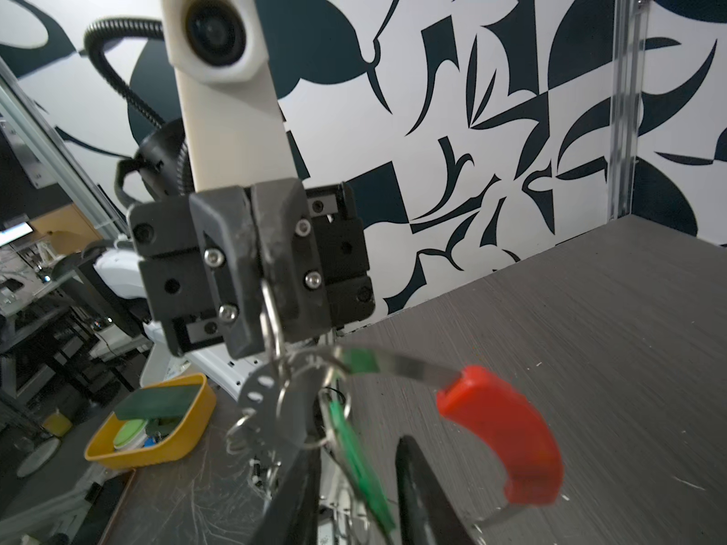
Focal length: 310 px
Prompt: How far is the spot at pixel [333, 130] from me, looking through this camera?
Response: 58.2 centimetres.

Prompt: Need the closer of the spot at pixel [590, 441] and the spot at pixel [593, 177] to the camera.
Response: The spot at pixel [590, 441].

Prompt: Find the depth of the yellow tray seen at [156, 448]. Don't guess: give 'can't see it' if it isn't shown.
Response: 55.2 centimetres.

